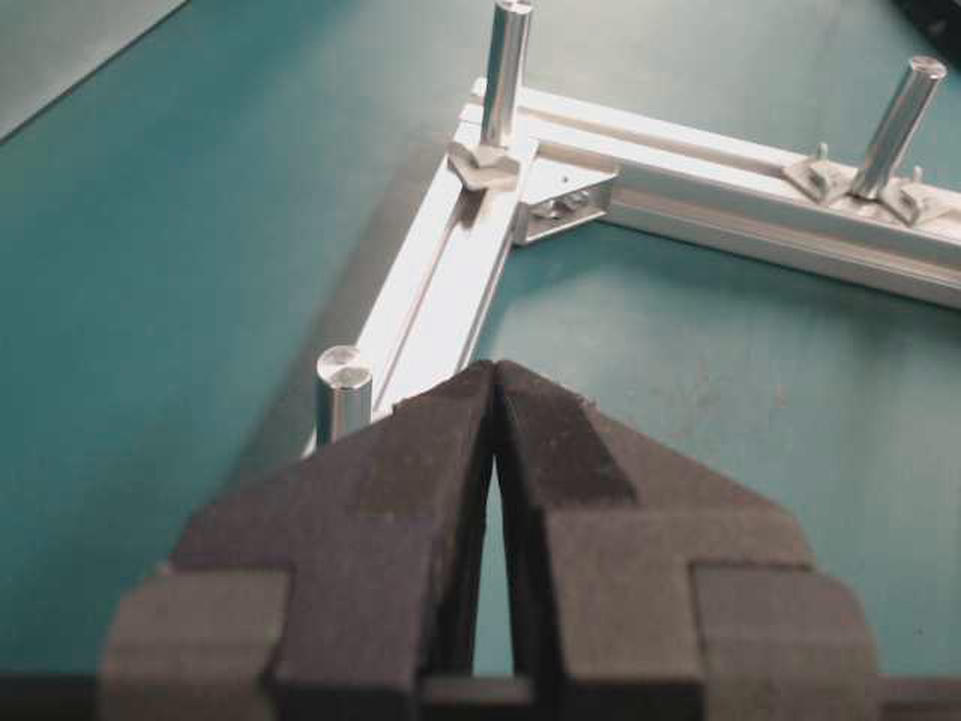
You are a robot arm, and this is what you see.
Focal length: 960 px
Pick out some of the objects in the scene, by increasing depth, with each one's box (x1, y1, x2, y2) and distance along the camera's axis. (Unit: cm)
- aluminum profile frame: [357, 138, 539, 419], 29.1 cm
- silver metal rod: [482, 0, 533, 149], 31.3 cm
- silver metal rod: [851, 56, 947, 200], 31.6 cm
- metal corner bracket: [356, 0, 961, 421], 34.4 cm
- aluminum profile frame: [521, 90, 961, 308], 35.6 cm

